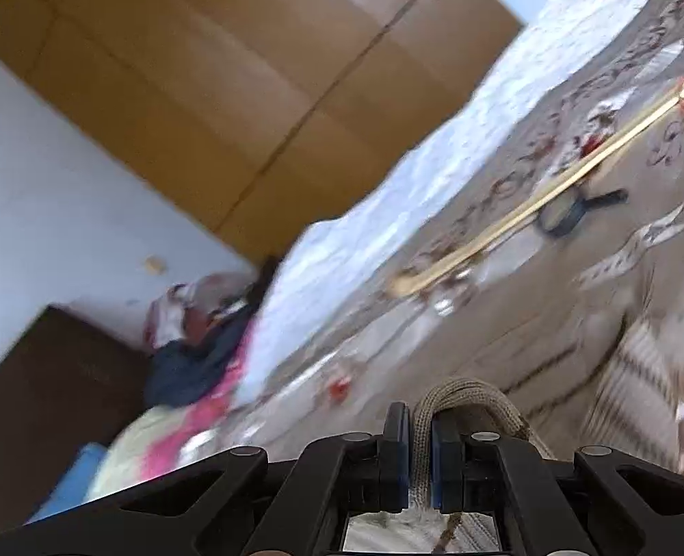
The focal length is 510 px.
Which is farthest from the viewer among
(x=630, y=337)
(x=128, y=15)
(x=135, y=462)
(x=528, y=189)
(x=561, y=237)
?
(x=128, y=15)

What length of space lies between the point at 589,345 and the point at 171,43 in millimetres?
2241

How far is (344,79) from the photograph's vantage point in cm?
204.2

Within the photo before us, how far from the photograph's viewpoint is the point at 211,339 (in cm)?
135.0

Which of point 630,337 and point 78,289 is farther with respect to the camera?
point 78,289

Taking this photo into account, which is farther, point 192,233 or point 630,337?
point 192,233

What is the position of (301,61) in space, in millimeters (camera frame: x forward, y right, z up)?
(2020, -194, 908)

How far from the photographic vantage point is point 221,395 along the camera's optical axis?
46.19 inches

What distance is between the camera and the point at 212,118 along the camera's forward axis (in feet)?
7.202

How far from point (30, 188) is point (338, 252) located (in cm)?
158.5

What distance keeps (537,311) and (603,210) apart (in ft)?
0.356

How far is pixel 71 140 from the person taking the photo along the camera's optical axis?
2225mm

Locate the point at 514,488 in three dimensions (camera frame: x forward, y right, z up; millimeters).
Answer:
(70, 26, -33)

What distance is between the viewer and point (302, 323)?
0.986 metres

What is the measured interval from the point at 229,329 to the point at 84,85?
1691 millimetres

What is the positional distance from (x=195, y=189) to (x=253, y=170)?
32.2cm

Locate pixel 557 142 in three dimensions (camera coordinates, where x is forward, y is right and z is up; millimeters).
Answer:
(534, 244, 159)

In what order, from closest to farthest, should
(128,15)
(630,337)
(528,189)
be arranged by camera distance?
(630,337)
(528,189)
(128,15)

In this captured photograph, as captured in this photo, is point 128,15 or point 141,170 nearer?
point 128,15

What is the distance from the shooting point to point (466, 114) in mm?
903

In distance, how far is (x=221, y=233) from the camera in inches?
98.47

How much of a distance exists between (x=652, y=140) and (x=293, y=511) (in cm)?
43.4

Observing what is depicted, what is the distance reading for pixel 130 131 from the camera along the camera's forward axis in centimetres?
227.0
